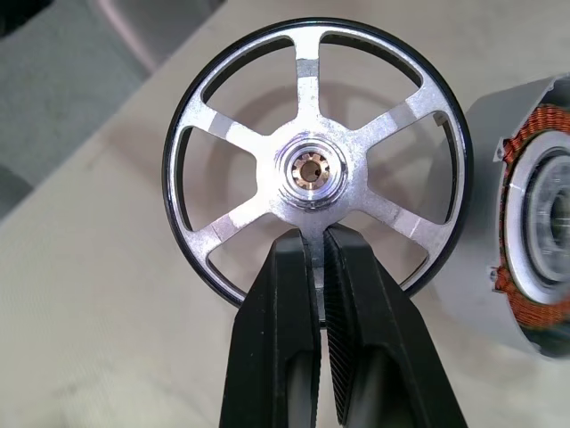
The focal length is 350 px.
Compute the norm of the vector from the spot at pixel (x=280, y=189) to the spoked rotor near (x=307, y=98).
=> 0.026 m
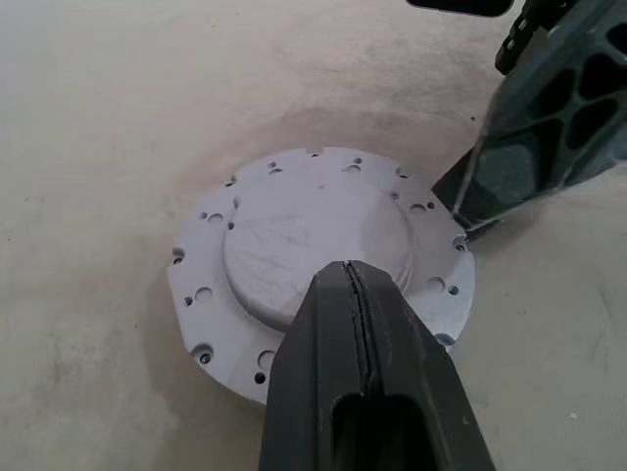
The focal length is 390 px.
Compute the norm of the vector from the spot at pixel (x=64, y=397) to the round grey lid near (x=314, y=244).
=> 0.090 m
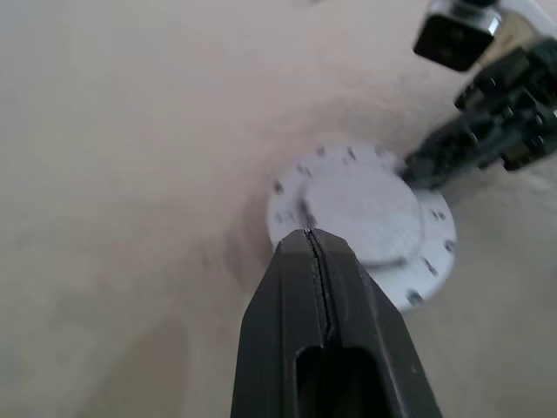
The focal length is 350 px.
Compute the norm of the vector from the spot at pixel (x=300, y=300) to the round grey lid near (x=362, y=212).
=> 0.096 m
